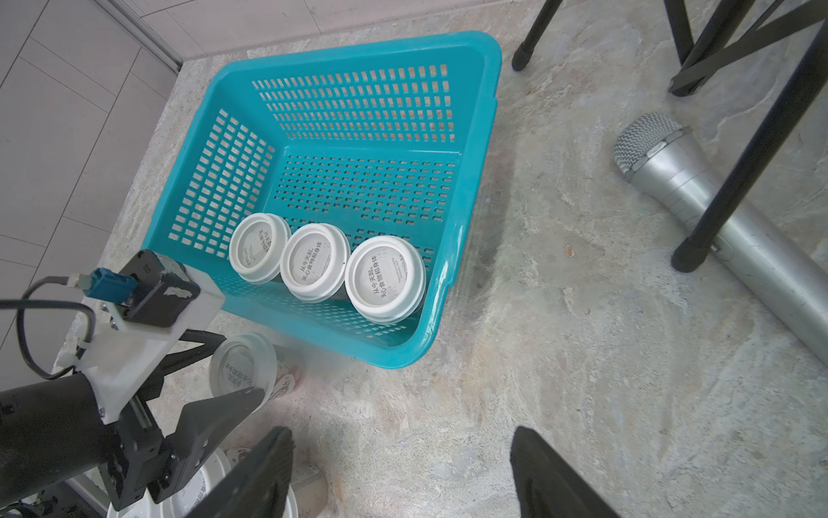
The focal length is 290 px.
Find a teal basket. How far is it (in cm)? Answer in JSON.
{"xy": [343, 137], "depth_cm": 38.4}
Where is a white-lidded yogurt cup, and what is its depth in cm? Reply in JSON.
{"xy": [386, 268], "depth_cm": 25.6}
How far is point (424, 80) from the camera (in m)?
0.279
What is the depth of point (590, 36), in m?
0.323
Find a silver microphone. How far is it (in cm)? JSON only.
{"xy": [660, 157], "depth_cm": 23.0}
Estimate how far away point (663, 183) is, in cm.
23.4
